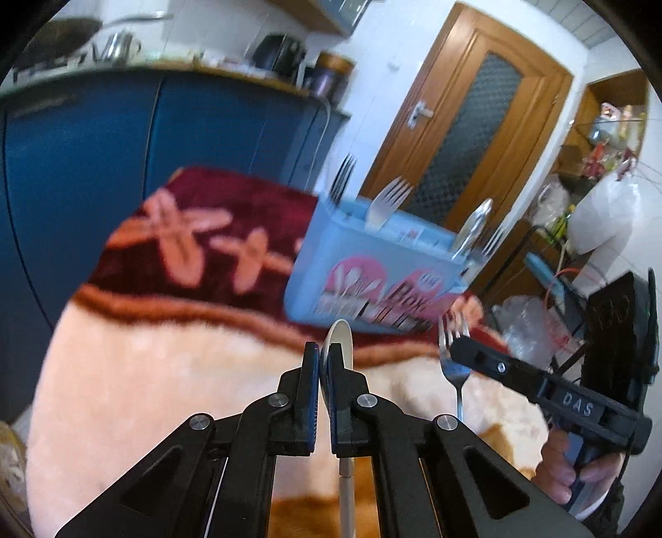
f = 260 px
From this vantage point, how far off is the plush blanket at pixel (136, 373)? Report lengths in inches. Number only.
5.2

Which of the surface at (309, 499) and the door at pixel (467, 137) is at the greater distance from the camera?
door at pixel (467, 137)

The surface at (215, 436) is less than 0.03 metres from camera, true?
No

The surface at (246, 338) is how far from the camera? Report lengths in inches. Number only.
7.7

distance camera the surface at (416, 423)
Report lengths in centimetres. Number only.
7.0

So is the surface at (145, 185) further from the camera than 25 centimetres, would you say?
Yes

